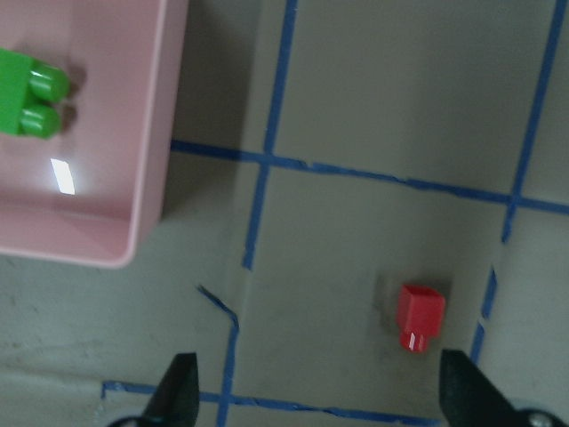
### Along the tool's pointing axis, how far past the tip is the pink box at (117, 49), in cm? Reply in plain English.
Approx. 20.9 centimeters.

### What's the approach-axis offset to the red block from the fingertips, in cm? Reply in plain English.
It's 20.3 centimeters.

### Need to align with the pink box at (117, 49): what's my horizontal and vertical correction, in cm? Reply in plain English.
Adjust 15.5 centimeters to the left and 17.4 centimeters up.

### hand lined up w/ the red block to within 4.9 centimeters? (Y/N)
N

